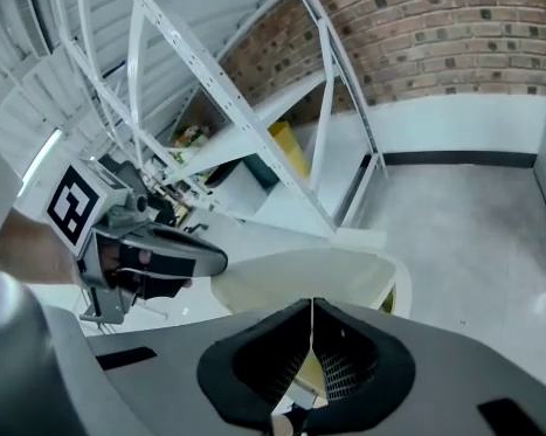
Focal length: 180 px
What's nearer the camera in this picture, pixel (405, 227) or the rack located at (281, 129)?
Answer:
Pixel (405, 227) is in front.
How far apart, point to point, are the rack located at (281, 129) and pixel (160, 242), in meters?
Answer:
0.831 m or so.
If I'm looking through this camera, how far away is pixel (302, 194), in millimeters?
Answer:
The camera is 488 mm from pixel (302, 194).
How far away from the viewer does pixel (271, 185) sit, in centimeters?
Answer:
About 111.7 cm.
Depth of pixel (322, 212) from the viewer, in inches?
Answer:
Estimated at 21.3 in.
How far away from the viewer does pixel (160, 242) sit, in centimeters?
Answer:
The camera is 16.7 cm from pixel (160, 242).
